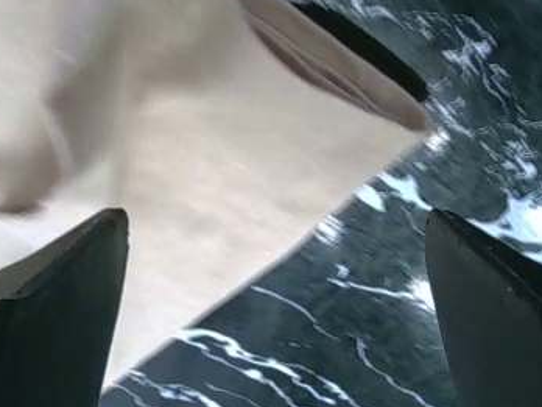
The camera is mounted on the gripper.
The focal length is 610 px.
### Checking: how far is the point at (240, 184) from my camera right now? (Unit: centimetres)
approximately 20.9cm

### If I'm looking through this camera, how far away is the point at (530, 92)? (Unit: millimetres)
approximately 169mm

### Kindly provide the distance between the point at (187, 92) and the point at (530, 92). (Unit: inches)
approximately 4.0in

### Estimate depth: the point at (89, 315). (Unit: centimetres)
approximately 12.2cm

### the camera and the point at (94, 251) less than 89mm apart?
nope

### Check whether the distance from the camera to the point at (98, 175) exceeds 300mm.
nope

